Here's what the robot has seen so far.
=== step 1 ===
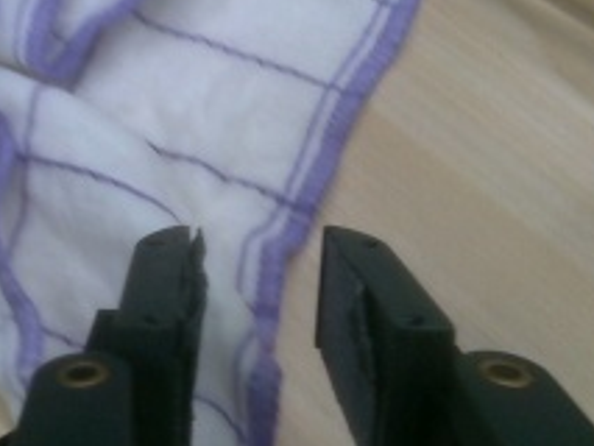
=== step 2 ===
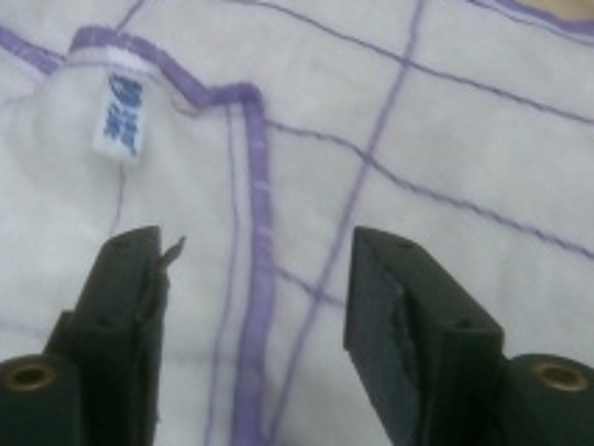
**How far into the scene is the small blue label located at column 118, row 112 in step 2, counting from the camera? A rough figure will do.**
19 centimetres

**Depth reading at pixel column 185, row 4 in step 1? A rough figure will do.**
21 centimetres

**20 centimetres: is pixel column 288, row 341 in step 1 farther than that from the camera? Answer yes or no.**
no

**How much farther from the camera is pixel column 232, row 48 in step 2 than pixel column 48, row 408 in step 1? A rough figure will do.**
15 centimetres

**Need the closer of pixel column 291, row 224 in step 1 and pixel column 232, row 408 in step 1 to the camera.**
pixel column 232, row 408 in step 1

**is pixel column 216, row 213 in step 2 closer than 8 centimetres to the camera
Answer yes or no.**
no

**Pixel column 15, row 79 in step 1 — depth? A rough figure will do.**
17 centimetres

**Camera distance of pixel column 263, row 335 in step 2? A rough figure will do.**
16 centimetres

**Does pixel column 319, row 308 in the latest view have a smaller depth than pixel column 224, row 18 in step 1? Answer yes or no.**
yes

